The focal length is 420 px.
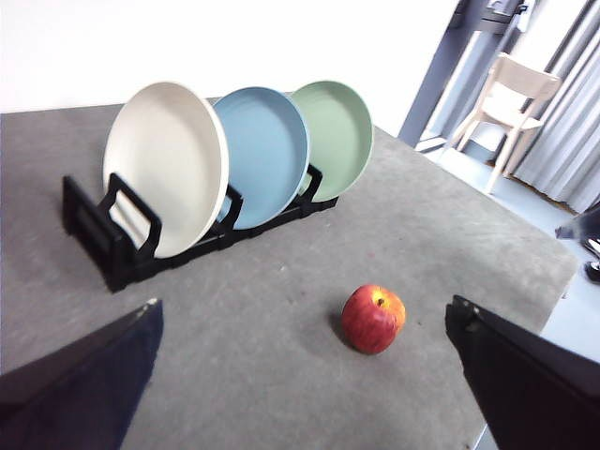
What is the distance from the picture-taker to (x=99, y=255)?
47.6 centimetres

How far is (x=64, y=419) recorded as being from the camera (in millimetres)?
86

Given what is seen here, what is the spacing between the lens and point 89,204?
0.46 m

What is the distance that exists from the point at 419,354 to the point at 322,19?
0.79 metres

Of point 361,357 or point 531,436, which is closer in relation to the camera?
point 531,436

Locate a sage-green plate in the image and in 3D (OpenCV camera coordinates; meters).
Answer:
[332, 137], at (0.042, -0.145, 0.701)

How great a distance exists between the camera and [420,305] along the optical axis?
0.61m

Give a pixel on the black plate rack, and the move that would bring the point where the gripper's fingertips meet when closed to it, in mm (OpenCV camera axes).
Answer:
(103,246), offset (-221, -4, 333)

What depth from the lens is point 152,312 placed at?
0.393 ft

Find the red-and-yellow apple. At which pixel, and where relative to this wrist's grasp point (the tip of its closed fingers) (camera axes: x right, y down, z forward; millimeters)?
(373, 318), offset (74, 77, 343)

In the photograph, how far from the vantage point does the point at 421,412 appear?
18.35 inches

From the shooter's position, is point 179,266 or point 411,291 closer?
point 179,266

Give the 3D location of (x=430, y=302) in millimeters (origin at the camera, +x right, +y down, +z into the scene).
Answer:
(180, 112, 619)

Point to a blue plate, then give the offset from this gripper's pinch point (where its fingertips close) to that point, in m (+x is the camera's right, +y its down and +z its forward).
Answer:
(263, 155), offset (-0.060, -0.124, 0.456)

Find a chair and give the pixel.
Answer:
(506,93)

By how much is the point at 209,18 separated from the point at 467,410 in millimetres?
770

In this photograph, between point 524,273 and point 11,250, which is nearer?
point 11,250

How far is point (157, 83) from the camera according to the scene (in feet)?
1.64

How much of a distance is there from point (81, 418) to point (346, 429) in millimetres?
380

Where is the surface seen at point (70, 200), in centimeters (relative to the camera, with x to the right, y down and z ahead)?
(-27.1, -2.9, 49.1)

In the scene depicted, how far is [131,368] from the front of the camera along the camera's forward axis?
11.0 cm

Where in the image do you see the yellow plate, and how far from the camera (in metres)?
(166, 164), 0.530 metres

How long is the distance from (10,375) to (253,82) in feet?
3.17
